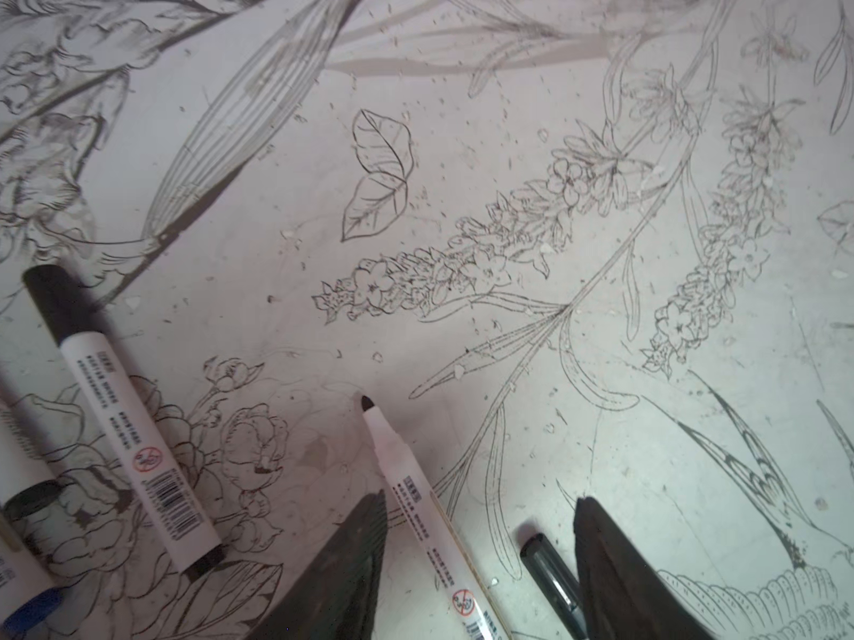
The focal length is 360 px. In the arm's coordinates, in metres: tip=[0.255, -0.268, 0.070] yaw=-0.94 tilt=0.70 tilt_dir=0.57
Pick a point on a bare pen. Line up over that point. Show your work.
Bare pen: at (425, 515)
Where the gripper would land: (467, 474)
Error right in the image: about -0.017 m
Error up in the image: about -0.013 m
Image right, in the arm's axes = (cos(yaw), sin(yaw)) = (cos(-0.94), sin(-0.94)) = (0.590, -0.808)
Image up, in the arm's axes = (-sin(yaw), cos(yaw)) = (0.808, 0.590)
Move = error right * image right + error up * image up = -0.017 * (0.590, -0.808) + (-0.013) * (0.808, 0.590) = (-0.021, 0.006) m
New position = tip + move = (0.255, -0.268) + (-0.021, 0.006) = (0.234, -0.262) m
Distance to move = sqrt((-0.021)^2 + 0.006^2) = 0.022 m
Lined up to begin with (within 0.02 m)? 0.022 >= 0.02, so no
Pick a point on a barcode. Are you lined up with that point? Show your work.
Barcode: at (172, 501)
Where the gripper would land: (467, 474)
Error right in the image: about -0.113 m
Error up in the image: about -0.005 m
Image right, in the arm's axes = (cos(yaw), sin(yaw)) = (cos(-0.94), sin(-0.94)) = (0.590, -0.808)
Image up, in the arm's axes = (-sin(yaw), cos(yaw)) = (0.808, 0.590)
Move = error right * image right + error up * image up = -0.113 * (0.590, -0.808) + (-0.005) * (0.808, 0.590) = (-0.071, 0.088) m
New position = tip + move = (0.255, -0.268) + (-0.071, 0.088) = (0.184, -0.180) m
Distance to move = sqrt((-0.071)^2 + 0.088^2) = 0.113 m
Lined up (within 0.02 m)? 0.113 >= 0.02, so no
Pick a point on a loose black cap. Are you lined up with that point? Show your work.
Loose black cap: at (553, 577)
Where the gripper would land: (467, 474)
Error right in the image: about 0.033 m
Error up in the image: about -0.035 m
Image right, in the arm's axes = (cos(yaw), sin(yaw)) = (cos(-0.94), sin(-0.94)) = (0.590, -0.808)
Image up, in the arm's axes = (-sin(yaw), cos(yaw)) = (0.808, 0.590)
Move = error right * image right + error up * image up = 0.033 * (0.590, -0.808) + (-0.035) * (0.808, 0.590) = (-0.009, -0.047) m
New position = tip + move = (0.255, -0.268) + (-0.009, -0.047) = (0.246, -0.315) m
Distance to move = sqrt((-0.009)^2 + (-0.047)^2) = 0.048 m
Lined up (within 0.02 m)? 0.048 >= 0.02, so no
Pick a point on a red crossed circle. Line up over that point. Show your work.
Red crossed circle: at (147, 460)
Where the gripper would land: (467, 474)
Error right in the image: about -0.125 m
Error up in the image: about 0.008 m
Image right, in the arm's axes = (cos(yaw), sin(yaw)) = (cos(-0.94), sin(-0.94)) = (0.590, -0.808)
Image up, in the arm's axes = (-sin(yaw), cos(yaw)) = (0.808, 0.590)
Move = error right * image right + error up * image up = -0.125 * (0.590, -0.808) + 0.008 * (0.808, 0.590) = (-0.067, 0.106) m
New position = tip + move = (0.255, -0.268) + (-0.067, 0.106) = (0.188, -0.162) m
Distance to move = sqrt((-0.067)^2 + 0.106^2) = 0.125 m
Lined up to begin with (within 0.02 m)? 0.125 >= 0.02, so no
